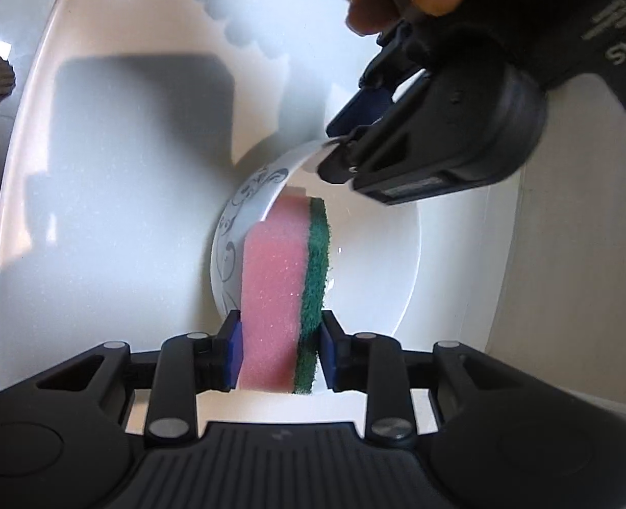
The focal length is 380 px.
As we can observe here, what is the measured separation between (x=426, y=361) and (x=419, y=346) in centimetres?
41.3

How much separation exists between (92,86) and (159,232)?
3.70 inches

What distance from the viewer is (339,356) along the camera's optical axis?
0.104 metres

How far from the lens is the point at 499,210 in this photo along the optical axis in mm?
597

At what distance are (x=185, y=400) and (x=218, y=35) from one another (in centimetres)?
22.0

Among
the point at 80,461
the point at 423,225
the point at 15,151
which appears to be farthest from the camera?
the point at 423,225

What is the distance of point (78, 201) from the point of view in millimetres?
173

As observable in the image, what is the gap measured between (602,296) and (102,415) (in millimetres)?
644

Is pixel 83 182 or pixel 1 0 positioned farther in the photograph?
pixel 1 0

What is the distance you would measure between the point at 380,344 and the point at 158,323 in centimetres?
17.1

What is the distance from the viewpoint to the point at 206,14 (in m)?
0.197

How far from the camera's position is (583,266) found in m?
0.496

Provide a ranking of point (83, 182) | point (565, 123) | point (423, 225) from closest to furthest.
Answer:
point (83, 182), point (423, 225), point (565, 123)

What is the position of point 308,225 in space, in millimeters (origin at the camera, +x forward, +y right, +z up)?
(139, -2, 10)

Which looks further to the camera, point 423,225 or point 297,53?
point 423,225

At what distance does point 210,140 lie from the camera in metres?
0.221

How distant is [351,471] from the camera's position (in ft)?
0.164

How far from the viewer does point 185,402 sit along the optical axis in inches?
2.62

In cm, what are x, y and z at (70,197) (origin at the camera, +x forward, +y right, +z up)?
(16.9, -12.7, 2.8)

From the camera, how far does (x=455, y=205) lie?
0.474 metres

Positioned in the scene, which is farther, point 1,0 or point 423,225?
point 1,0

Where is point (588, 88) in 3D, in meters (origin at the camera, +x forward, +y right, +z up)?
(0.431, 0.433, 0.243)

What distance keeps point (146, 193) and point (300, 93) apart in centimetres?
13.6
